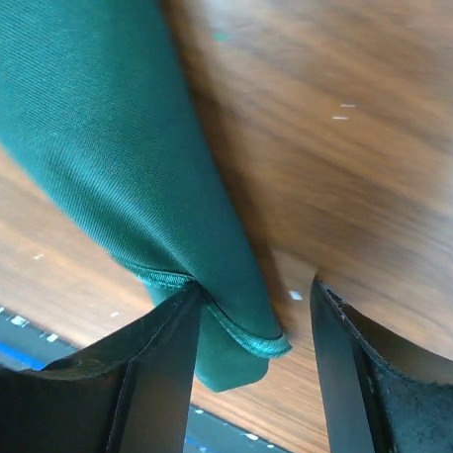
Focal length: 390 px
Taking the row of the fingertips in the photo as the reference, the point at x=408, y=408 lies below it.
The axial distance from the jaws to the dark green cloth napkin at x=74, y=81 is 6 millimeters.
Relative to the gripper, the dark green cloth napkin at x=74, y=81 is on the left.
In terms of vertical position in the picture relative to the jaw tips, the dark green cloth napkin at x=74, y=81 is further up.
